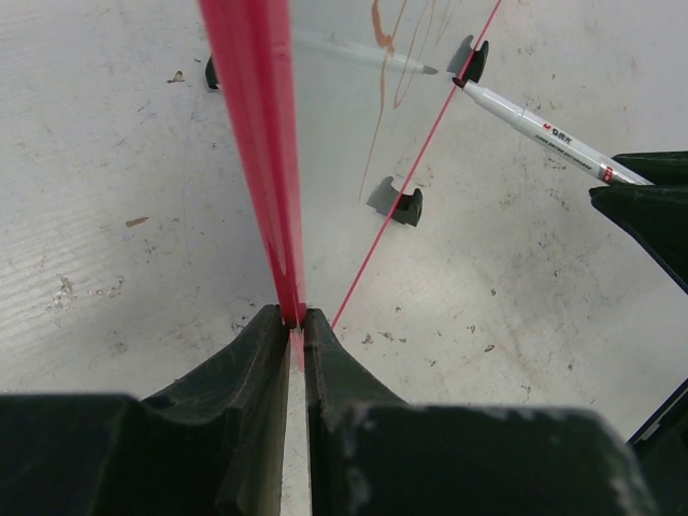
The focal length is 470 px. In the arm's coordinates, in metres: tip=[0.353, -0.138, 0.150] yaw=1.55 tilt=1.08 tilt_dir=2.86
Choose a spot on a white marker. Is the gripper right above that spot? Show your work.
White marker: at (526, 123)
Going straight down, the gripper lands at: (201, 319)
Offset right in the image ≈ 0.115 m
Offset up in the image ≈ 0.089 m
Image right, in the arm's axes = (cos(yaw), sin(yaw)) = (cos(1.55), sin(1.55)) = (0.021, 1.000)
Image up, in the arm's axes = (-sin(yaw), cos(yaw)) = (-1.000, 0.021)
Move = offset right × image right + offset up × image up = 0.115 × (0.021, 1.000) + 0.089 × (-1.000, 0.021) = (-0.087, 0.117) m
New position = tip + move = (0.353, -0.138) + (-0.087, 0.117) = (0.266, -0.021) m
Distance to move = √((-0.087)² + 0.117²) = 0.146 m
Lined up (within 0.02 m)? 0.146 ≥ 0.02, so no
